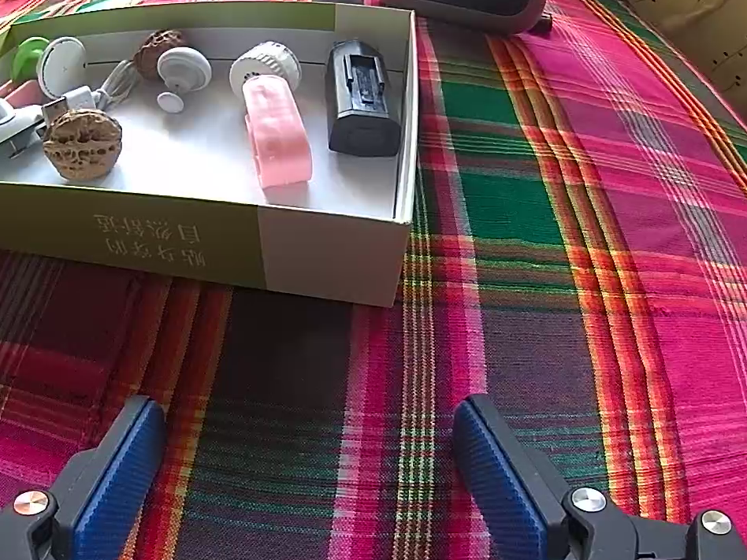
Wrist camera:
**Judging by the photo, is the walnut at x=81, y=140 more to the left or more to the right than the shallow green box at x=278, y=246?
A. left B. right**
A

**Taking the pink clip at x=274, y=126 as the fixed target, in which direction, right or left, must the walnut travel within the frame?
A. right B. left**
A

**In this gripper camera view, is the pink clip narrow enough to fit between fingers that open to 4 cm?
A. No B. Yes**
B

